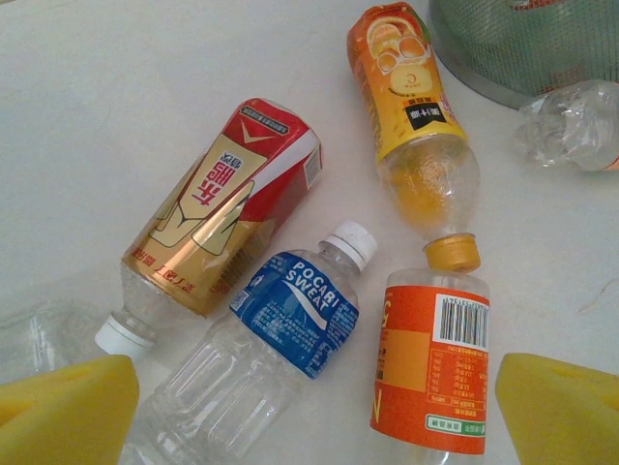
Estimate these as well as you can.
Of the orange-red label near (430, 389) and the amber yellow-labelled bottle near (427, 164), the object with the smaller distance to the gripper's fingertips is the orange-red label.
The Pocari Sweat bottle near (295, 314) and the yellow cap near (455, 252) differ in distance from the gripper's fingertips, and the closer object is the Pocari Sweat bottle.
